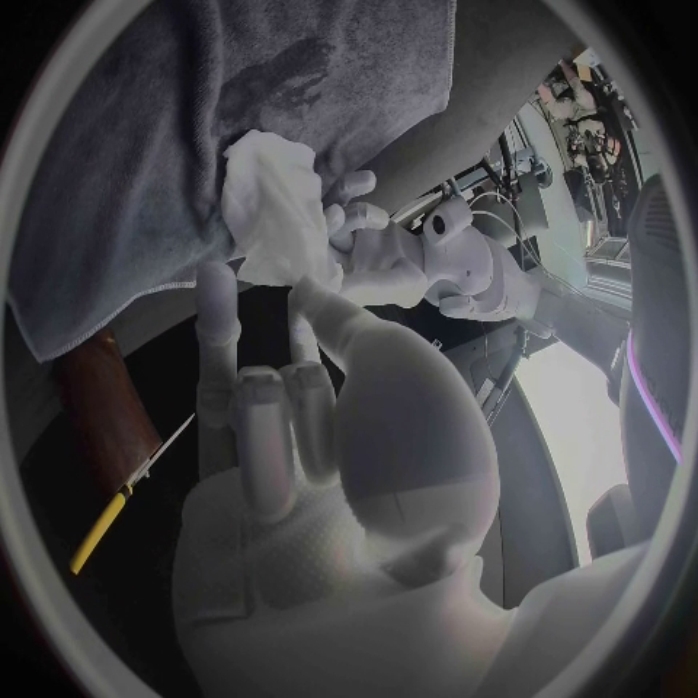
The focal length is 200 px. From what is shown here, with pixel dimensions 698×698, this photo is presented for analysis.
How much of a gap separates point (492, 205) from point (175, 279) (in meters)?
1.487

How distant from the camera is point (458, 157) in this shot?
31.4 cm

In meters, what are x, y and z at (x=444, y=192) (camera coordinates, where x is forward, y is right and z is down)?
(1.137, 0.722, -0.905)

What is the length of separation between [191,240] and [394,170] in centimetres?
30.6

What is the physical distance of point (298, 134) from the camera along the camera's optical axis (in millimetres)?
110

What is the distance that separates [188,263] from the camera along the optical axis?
152mm

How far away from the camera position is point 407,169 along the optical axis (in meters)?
0.287

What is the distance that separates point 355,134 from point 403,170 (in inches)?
7.64

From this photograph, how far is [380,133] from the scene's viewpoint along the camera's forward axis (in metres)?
0.153

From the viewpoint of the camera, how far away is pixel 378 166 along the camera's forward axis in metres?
0.233

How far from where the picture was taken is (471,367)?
84.13 inches

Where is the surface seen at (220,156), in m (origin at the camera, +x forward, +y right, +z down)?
(0.085, -0.078, -0.097)

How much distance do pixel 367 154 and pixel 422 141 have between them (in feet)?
0.351

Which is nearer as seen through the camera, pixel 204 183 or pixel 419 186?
pixel 204 183

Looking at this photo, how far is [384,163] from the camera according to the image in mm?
231
